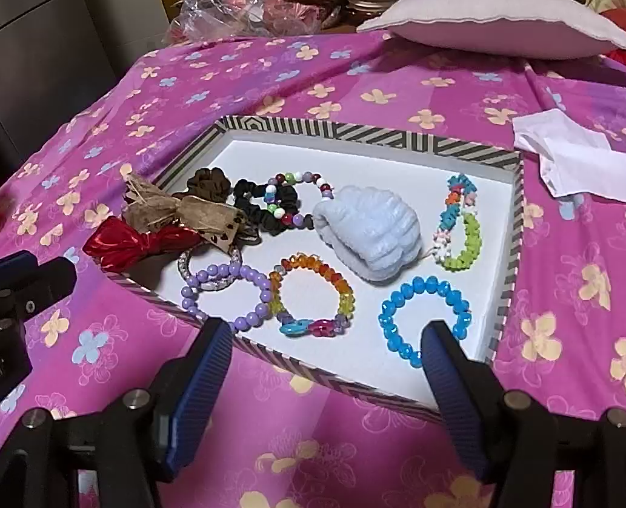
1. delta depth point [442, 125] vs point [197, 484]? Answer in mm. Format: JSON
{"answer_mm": 188}
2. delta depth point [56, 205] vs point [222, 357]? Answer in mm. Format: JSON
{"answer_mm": 298}
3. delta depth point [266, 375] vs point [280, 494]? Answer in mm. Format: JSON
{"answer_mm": 53}
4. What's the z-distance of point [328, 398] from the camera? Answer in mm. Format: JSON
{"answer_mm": 218}
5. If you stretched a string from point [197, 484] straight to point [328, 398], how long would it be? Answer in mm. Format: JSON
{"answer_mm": 101}
